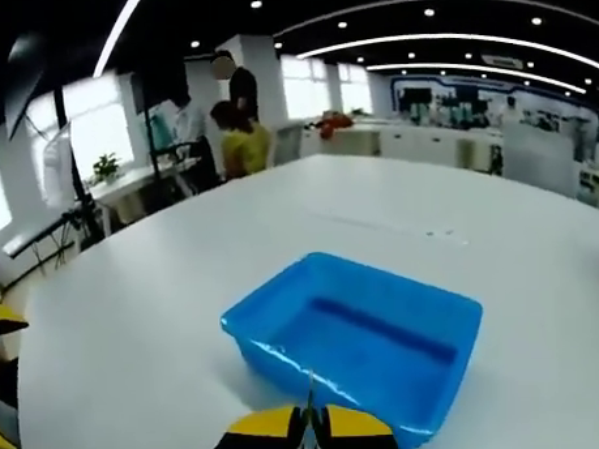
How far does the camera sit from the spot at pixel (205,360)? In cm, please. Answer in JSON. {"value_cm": 21.4}
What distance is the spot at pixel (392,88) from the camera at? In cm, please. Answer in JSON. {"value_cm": 501.3}
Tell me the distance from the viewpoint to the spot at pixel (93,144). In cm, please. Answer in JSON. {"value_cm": 312.2}
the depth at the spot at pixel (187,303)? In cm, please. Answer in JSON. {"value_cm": 30.0}
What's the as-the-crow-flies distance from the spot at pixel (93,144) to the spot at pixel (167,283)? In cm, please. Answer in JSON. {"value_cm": 419.9}
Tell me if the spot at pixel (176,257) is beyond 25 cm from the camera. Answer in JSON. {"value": true}
